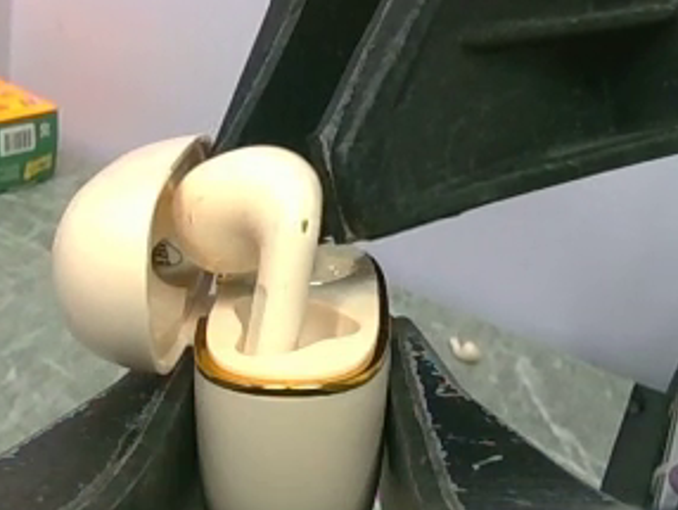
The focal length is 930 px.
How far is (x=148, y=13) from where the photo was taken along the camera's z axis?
0.862 m

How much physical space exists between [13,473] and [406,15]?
75 millimetres

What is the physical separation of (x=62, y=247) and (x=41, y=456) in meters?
0.024

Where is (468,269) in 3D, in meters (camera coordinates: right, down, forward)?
(0.113, 0.012, 0.815)

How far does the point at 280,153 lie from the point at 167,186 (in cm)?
1.4

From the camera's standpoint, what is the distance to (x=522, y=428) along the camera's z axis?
0.646 metres

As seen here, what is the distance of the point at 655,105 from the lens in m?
0.155

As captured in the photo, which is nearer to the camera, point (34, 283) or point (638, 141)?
point (638, 141)

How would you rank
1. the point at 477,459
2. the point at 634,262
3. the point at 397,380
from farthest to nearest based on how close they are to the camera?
the point at 634,262 > the point at 397,380 > the point at 477,459

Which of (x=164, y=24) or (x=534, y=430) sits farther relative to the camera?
(x=164, y=24)

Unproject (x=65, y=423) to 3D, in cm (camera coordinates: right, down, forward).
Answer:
(-2.9, 1.8, 10.0)

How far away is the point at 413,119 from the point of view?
120 millimetres

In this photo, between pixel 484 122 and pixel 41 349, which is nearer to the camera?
pixel 484 122

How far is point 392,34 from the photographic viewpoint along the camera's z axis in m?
0.122

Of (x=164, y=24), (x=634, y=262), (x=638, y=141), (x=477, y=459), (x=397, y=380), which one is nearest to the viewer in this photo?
(x=477, y=459)

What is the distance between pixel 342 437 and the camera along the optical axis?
105 millimetres

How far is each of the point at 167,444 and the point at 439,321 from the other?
66.5 centimetres

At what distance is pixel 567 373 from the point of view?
723 millimetres

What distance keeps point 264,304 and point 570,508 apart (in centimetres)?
4.2

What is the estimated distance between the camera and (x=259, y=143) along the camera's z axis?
0.446 feet

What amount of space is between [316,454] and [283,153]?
0.114ft

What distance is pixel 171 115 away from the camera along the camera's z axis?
89.0 centimetres

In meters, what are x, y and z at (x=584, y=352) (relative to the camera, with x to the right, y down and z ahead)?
(0.210, 0.083, 0.797)
